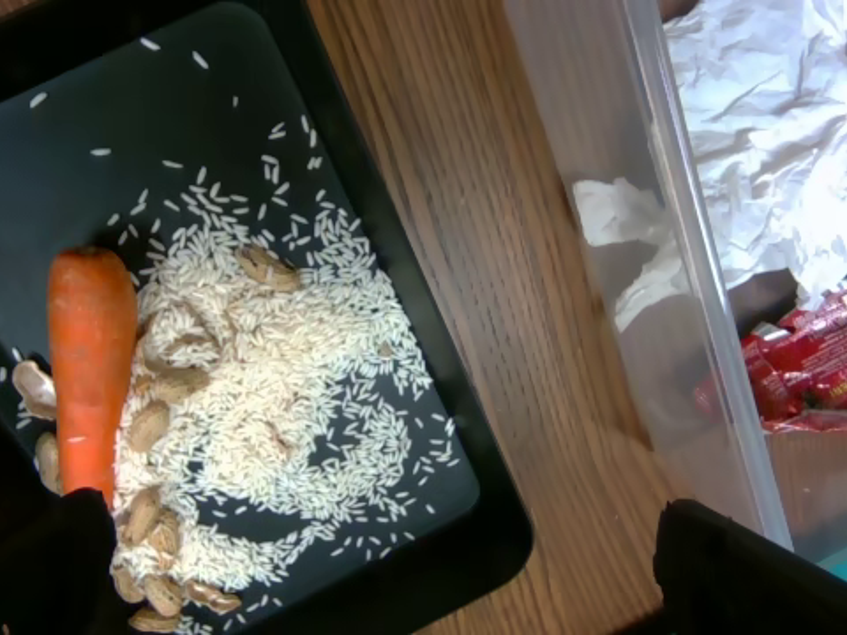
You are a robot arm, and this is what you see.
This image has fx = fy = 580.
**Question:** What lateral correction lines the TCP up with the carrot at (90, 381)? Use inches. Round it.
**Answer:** 4 in to the left

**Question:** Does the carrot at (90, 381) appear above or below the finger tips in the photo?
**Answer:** above

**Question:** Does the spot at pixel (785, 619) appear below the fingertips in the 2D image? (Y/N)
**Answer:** Y

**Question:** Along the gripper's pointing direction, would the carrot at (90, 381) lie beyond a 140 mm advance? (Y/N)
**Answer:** N

